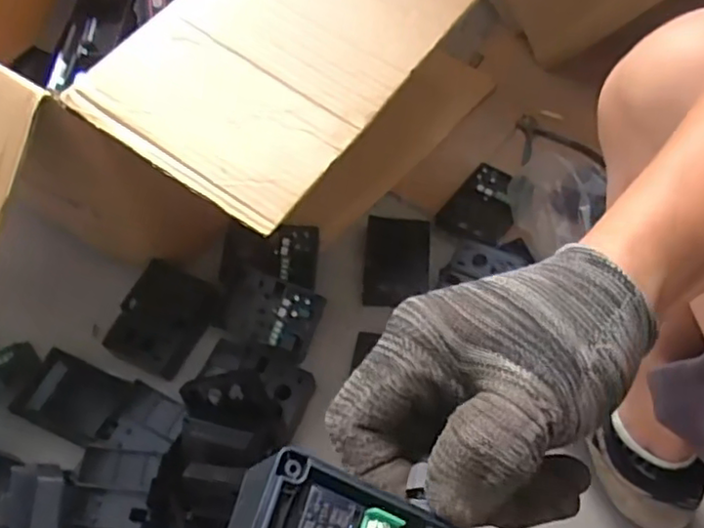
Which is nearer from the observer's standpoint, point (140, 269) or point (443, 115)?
point (140, 269)

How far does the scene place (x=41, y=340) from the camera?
837 millimetres

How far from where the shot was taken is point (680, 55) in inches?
14.72

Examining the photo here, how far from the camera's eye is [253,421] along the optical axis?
0.66m

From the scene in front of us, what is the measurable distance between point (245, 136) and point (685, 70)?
0.34 meters

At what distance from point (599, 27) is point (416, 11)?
383mm

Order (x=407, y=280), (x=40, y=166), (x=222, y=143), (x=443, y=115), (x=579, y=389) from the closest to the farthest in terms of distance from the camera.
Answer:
(x=579, y=389), (x=222, y=143), (x=40, y=166), (x=407, y=280), (x=443, y=115)

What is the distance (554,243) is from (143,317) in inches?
21.05

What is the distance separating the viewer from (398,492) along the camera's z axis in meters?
0.22

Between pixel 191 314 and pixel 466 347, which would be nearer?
pixel 466 347

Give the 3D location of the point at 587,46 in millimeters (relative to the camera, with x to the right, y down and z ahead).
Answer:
(346, -320, 903)

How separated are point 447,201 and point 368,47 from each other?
313 millimetres

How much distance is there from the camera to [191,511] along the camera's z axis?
654 millimetres

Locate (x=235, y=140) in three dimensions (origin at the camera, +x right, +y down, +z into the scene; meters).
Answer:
(-0.098, -0.106, 0.544)

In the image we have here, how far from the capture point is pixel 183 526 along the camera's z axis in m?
0.65

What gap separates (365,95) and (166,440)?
43.5 centimetres

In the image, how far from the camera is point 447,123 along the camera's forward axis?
98.1 cm

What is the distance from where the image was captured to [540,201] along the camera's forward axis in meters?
0.83

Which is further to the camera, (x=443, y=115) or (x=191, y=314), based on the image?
(x=443, y=115)

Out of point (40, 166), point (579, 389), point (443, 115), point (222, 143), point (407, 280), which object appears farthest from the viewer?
point (443, 115)

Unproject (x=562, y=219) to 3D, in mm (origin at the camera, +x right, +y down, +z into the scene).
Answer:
(283, -60, 828)

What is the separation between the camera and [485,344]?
22.1cm

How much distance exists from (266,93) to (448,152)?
1.362ft
